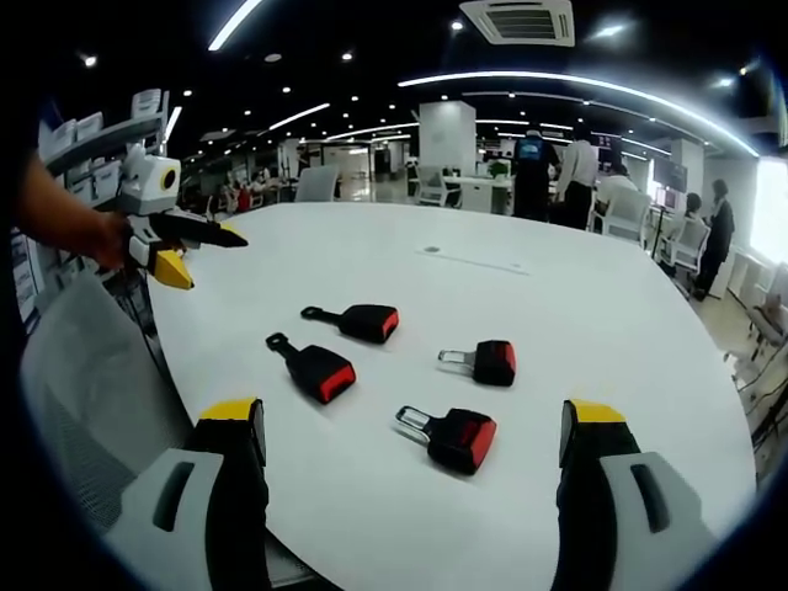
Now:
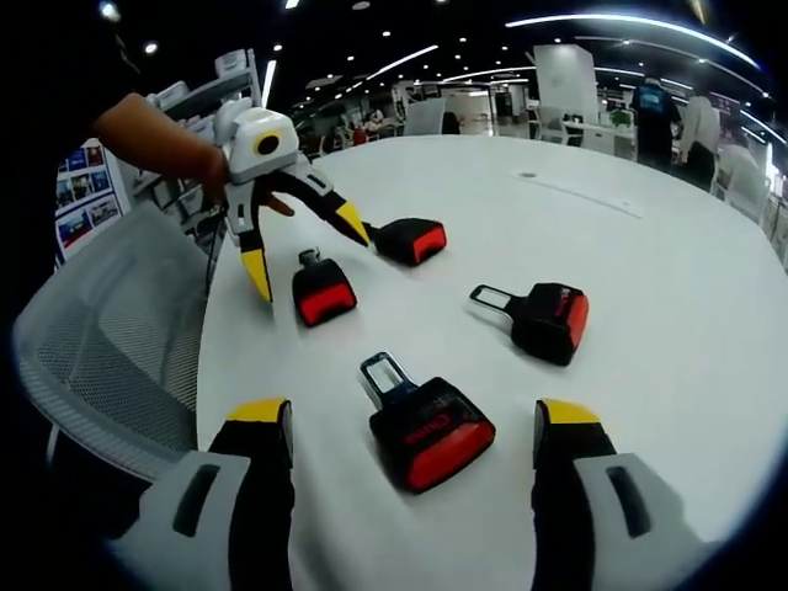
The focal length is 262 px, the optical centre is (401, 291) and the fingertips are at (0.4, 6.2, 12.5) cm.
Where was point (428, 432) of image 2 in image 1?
[469, 434]
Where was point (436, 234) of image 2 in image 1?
[393, 317]
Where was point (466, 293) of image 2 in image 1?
[433, 357]
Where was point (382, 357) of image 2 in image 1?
[406, 409]
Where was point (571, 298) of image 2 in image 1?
[503, 347]
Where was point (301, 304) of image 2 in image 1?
[319, 388]
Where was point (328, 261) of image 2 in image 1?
[314, 348]
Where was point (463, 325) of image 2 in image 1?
[439, 378]
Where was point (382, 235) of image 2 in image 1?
[343, 319]
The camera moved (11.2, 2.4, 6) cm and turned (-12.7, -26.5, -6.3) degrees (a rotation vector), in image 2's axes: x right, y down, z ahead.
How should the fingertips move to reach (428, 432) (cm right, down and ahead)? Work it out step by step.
Same point in image 1: (469, 434)
Lens distortion: large, but it mostly cancels out here
Corrected for the turn = (469, 434) rotated by (12.7, 26.5, 6.3) degrees = (594, 404)
Parallax in x = 594 - 428 = 166 px
Pixels from centre = 594 - 401 = 193 px
Depth = (focal length * move right - pixels from centre * move ahead) / parallax = (262 * 11.2 - 193 * 6) / 166 = (2934.4 - 1158) / 166 = 1776.4 / 166 = 10.7 cm
Right of the camera: about 1.2 cm
Down from the camera: about 6.5 cm
From the fingertips = (right, down, depth) - fingertips = (1.2, 6.5, 10.7) - (0.4, 6.2, 12.5) = (0.8, 0.3, -1.8) cm
If I closed now, would that point be between the fingertips? yes
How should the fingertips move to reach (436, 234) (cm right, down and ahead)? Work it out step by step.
Same point in image 1: (393, 317)
Lens distortion: small
Corrected for the turn = (393, 317) rotated by (12.7, 26.5, 6.3) degrees = (522, 264)
Parallax in x = 522 - 436 = 86 px
Pixels from centre = 522 - 401 = 121 px
Depth = (focal length * move right - pixels from centre * move ahead) / parallax = (262 * 11.2 - 121 * 6) / 86 = (2934.4 - 726) / 86 = 2208.4 / 86 = 25.7 cm
Right of the camera: about 3.5 cm
Down from the camera: about -5.7 cm
From the fingertips = (right, down, depth) - fingertips = (3.5, -5.7, 25.7) - (0.4, 6.2, 12.5) = (3.1, -11.9, 13.2) cm
If I closed now, would that point be between the fingertips? no
